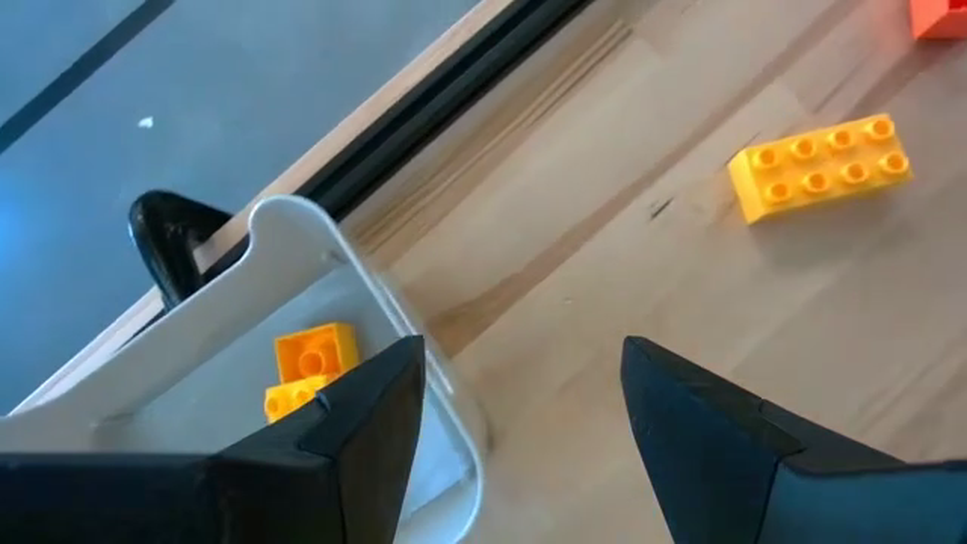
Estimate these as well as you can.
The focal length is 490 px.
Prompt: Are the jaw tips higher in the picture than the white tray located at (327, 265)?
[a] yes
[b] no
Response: [b]

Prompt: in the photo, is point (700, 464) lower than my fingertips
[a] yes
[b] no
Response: [a]

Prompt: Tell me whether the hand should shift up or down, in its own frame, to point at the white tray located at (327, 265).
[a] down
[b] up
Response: [a]

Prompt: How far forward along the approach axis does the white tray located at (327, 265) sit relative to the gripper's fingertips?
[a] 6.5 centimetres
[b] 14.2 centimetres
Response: [b]

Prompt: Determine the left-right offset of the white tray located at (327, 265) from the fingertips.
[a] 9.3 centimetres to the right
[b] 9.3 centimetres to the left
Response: [b]

